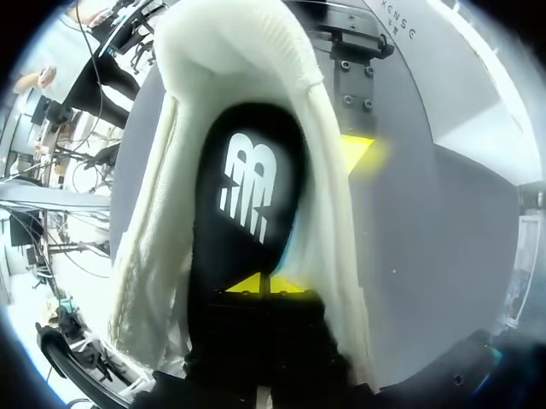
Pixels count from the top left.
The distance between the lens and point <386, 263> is 11.3 cm.
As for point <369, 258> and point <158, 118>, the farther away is point <158, 118>.
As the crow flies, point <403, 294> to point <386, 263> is 3.9 cm.
